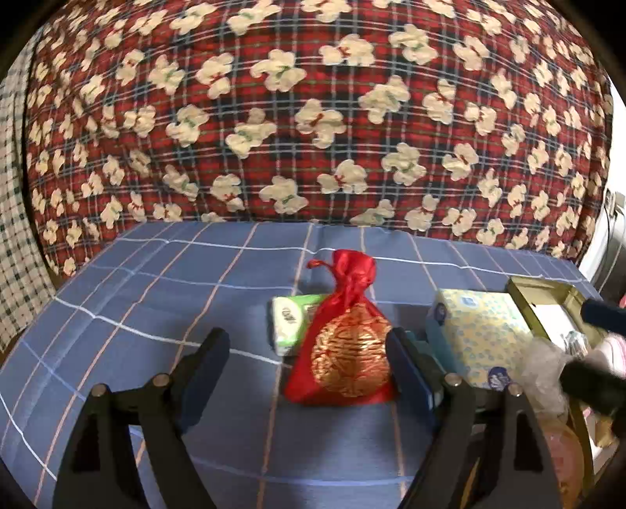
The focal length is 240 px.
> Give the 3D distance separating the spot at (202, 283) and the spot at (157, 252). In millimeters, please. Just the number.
130
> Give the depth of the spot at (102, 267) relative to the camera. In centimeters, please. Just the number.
27.6
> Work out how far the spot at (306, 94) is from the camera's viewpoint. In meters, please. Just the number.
0.272
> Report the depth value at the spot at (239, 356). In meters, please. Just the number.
0.183
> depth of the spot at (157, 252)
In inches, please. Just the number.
12.6
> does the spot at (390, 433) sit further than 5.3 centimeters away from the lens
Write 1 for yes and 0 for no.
1
